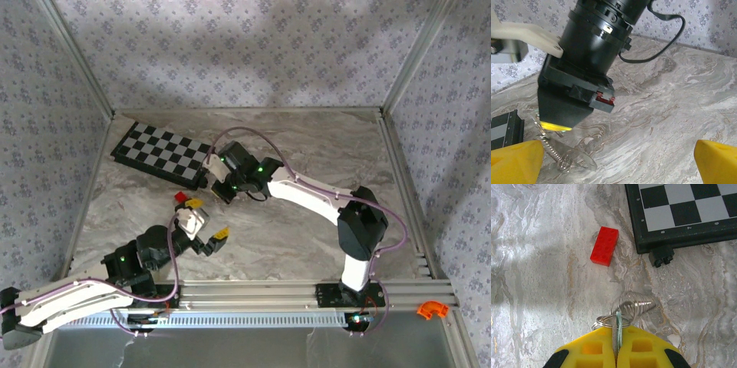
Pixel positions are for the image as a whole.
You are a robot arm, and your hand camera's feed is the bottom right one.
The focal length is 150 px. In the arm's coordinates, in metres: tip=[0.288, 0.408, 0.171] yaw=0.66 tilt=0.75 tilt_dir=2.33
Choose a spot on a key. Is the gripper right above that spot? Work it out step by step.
Key: pixel (618, 325)
Going straight down, the gripper lands at: (624, 326)
Gap right in the picture ~ 0.002 m
Gap up in the picture ~ 0.005 m
Picture right, in the arm's axes = (cos(yaw), sin(yaw)) = (cos(0.66), sin(0.66)) = (0.790, 0.613)
Picture up, in the arm's axes = (-sin(yaw), cos(yaw)) = (-0.613, 0.790)
Move = gap right * picture right + gap up * picture up = 0.002 * (0.790, 0.613) + 0.005 * (-0.613, 0.790) = (-0.001, 0.005) m
Target = tip + move = (0.288, 0.408) + (-0.001, 0.005) = (0.287, 0.413) m
Length of the move = sqrt((-0.001)**2 + 0.005**2) = 0.005 m
Lined up (within 0.02 m)? 0.005 < 0.02, so yes
